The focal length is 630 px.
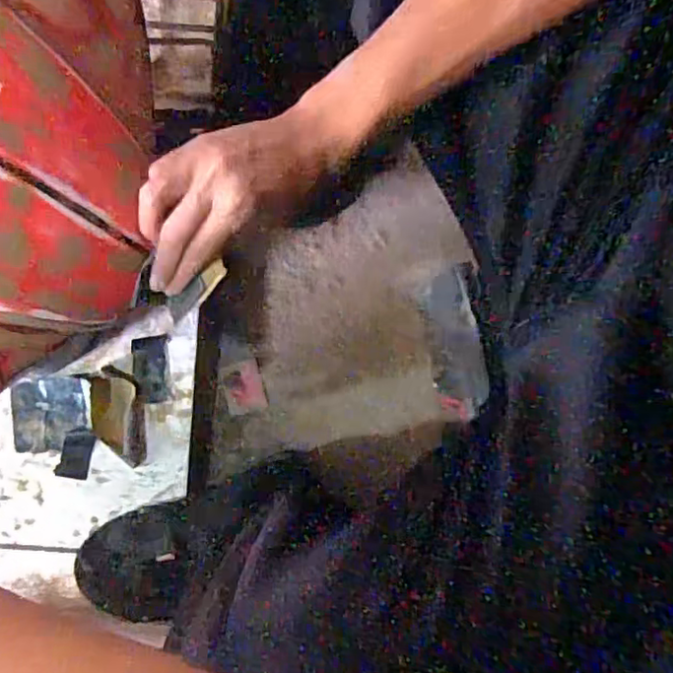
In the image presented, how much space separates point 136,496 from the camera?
25.81 inches

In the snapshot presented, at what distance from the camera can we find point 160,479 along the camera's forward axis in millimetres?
664

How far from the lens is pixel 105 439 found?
0.66 metres

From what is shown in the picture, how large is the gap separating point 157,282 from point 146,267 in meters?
0.01

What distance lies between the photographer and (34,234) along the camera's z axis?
0.34 metres

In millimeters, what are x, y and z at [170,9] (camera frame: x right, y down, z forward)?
(-221, -423, 784)

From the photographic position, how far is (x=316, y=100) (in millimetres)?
393

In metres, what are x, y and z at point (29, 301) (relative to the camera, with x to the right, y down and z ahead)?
(-0.188, -0.022, 0.351)

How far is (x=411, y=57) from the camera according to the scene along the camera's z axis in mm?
372

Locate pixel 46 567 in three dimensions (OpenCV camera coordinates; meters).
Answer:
(-0.314, 0.247, 0.626)

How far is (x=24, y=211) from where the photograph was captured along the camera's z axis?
33.7 cm

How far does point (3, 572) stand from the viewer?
61.3 centimetres

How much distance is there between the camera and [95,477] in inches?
25.64

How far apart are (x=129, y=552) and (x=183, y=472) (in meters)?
0.10
